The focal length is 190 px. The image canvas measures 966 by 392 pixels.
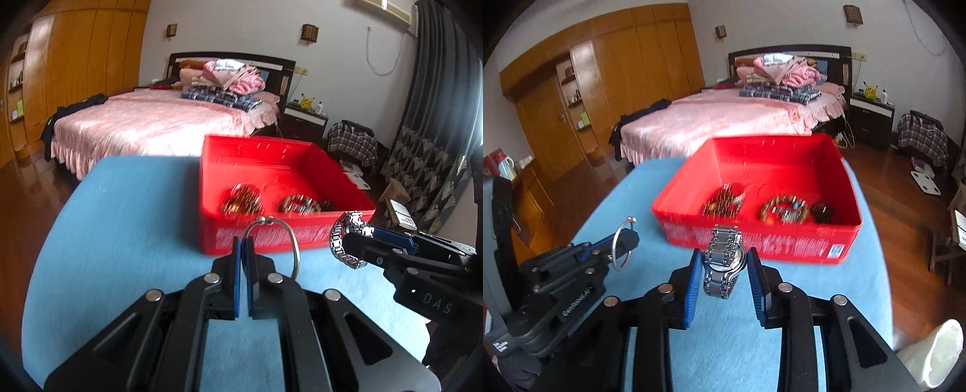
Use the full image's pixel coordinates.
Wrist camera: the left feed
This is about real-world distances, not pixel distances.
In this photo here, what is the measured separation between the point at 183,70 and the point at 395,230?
2.182 m

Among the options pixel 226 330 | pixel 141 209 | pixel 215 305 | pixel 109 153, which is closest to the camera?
pixel 215 305

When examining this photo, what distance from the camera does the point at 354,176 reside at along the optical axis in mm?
1710

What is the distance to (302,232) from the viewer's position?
210 mm

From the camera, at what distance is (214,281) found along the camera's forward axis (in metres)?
0.074

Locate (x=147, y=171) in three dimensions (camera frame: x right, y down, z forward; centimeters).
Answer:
(-19.0, -5.2, 33.0)

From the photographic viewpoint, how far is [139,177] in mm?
309

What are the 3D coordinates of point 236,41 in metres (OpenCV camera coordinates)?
(-0.081, -2.092, 1.828)

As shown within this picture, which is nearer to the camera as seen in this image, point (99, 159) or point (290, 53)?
point (99, 159)

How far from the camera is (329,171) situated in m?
0.338

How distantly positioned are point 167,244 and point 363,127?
2287 millimetres

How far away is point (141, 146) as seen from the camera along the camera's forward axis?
547mm

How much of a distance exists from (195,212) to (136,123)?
673 mm

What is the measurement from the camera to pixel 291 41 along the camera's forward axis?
1.625m

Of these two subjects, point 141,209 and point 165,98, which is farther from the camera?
point 165,98

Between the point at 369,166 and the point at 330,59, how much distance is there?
1.387 meters

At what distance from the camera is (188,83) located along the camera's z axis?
1.430m

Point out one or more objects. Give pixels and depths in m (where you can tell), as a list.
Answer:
- blue table (121, 229): 0.211 m
- silver metal watch (336, 243): 0.141 m
- thin silver bangle (294, 241)
- pink bed (157, 120): 0.738 m
